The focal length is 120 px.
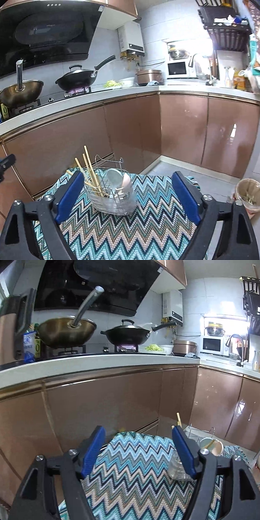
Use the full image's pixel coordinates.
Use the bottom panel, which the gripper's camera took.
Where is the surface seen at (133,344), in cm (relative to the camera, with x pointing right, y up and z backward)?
(1.9, 30.5, -78.8)

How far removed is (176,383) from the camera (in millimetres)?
780

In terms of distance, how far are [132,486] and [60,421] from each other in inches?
11.91

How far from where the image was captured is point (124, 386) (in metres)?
0.498

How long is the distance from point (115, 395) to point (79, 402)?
150mm

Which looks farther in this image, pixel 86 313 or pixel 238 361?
pixel 238 361

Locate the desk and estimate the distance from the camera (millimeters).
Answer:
[132,476], 313 millimeters

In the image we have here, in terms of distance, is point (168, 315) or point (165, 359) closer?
point (165, 359)

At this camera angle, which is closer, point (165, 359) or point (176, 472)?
point (176, 472)

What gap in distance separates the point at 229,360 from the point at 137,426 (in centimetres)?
139.8

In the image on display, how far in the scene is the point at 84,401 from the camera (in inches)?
15.56

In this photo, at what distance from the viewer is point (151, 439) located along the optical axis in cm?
48.4

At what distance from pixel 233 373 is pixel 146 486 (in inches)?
41.05

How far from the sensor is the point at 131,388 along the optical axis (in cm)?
52.9

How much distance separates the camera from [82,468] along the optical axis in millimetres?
67

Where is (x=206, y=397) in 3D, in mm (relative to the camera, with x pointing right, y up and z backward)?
(720, -70, -995)

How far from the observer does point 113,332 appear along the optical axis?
717 mm

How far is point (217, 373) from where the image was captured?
874mm
